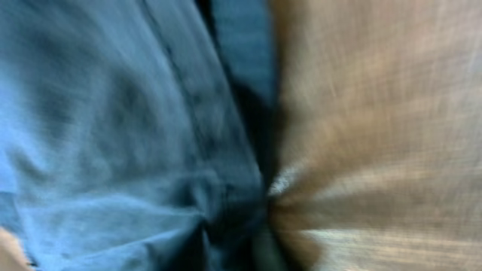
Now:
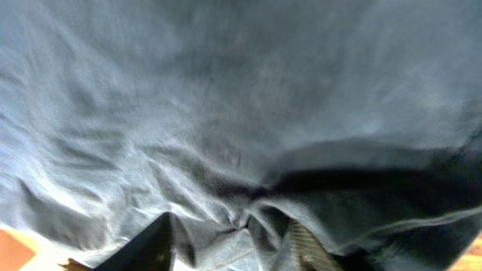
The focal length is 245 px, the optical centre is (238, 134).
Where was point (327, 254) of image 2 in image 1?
on the gripper
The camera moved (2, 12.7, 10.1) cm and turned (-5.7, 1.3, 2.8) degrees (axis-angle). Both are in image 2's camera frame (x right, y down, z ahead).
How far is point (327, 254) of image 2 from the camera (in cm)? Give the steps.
Match in image 1: it moves with the camera, so can't triangulate
Depth by eye ≈ 6.3 cm
